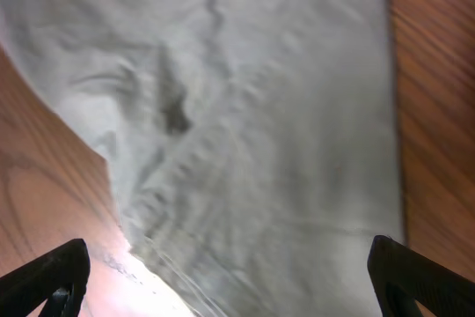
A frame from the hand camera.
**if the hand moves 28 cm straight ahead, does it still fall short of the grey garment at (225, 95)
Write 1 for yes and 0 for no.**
0

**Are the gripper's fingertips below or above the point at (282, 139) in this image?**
below

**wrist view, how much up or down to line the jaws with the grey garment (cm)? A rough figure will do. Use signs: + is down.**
-3

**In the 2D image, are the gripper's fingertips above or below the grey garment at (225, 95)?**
below

